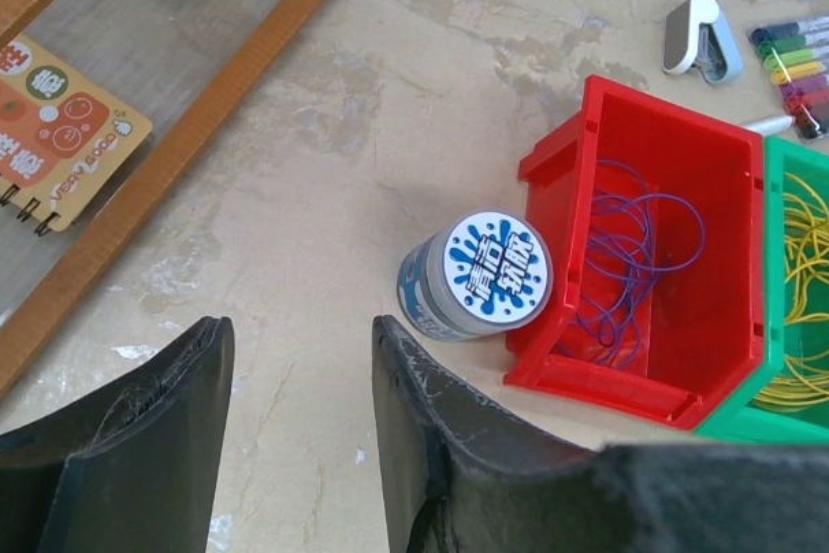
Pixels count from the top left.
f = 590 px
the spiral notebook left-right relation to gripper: left
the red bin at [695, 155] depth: 14.5 inches
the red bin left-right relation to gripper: right
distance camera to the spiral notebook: 12.3 inches
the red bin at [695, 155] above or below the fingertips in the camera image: above
